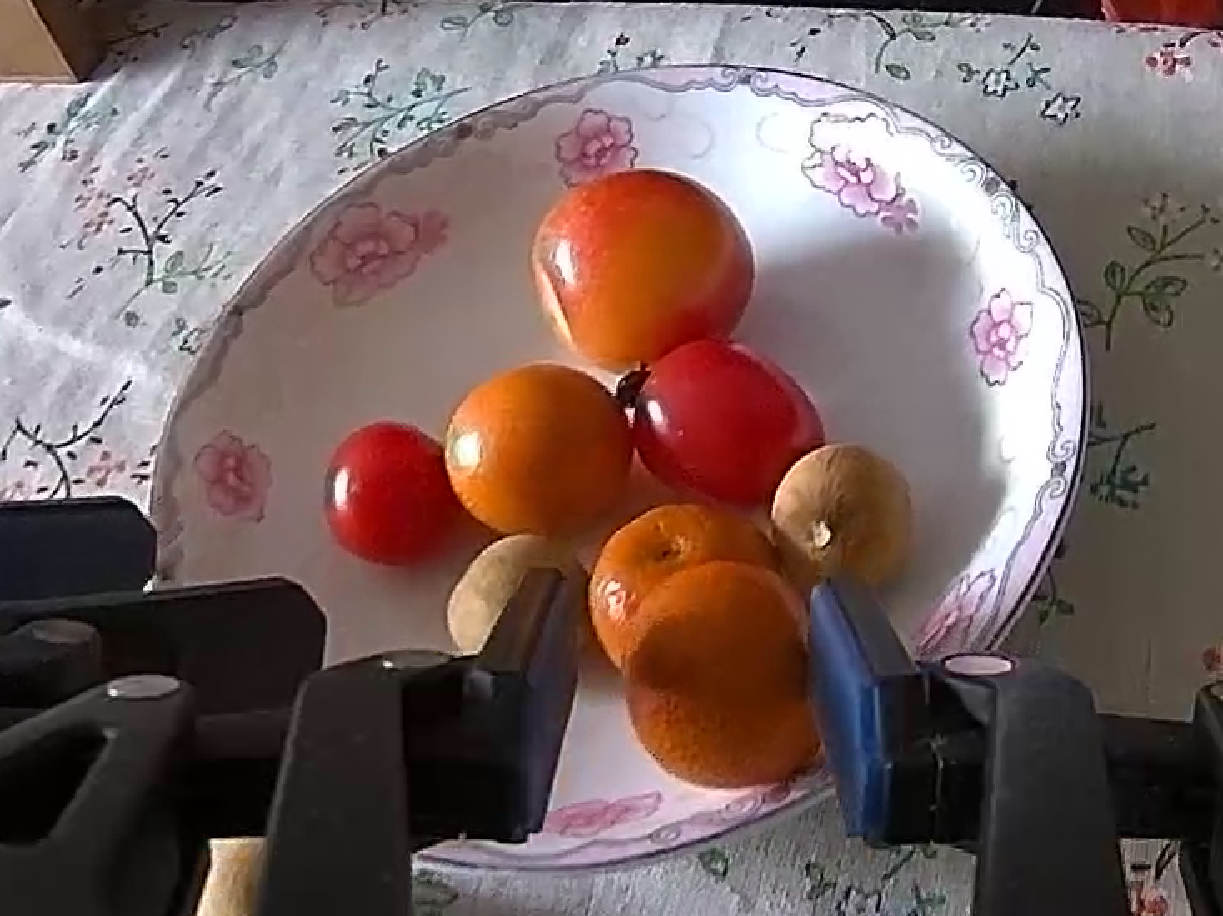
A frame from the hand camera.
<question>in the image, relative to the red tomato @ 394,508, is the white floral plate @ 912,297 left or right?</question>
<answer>right</answer>
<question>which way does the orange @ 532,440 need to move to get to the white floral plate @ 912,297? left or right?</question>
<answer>right</answer>
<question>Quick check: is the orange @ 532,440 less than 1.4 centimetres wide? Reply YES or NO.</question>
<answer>NO</answer>
